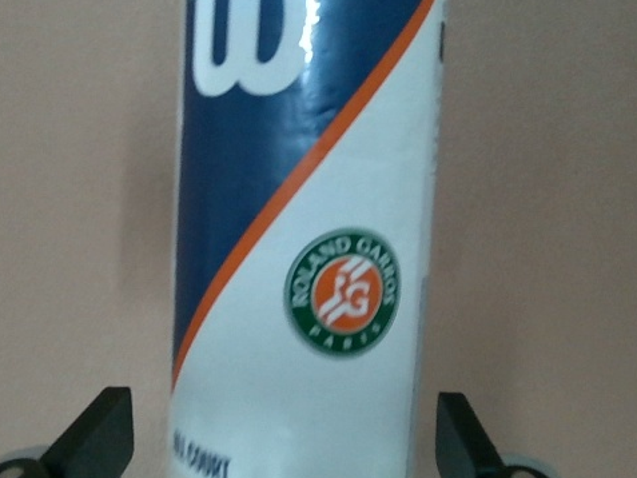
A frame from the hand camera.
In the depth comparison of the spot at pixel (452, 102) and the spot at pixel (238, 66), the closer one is the spot at pixel (238, 66).
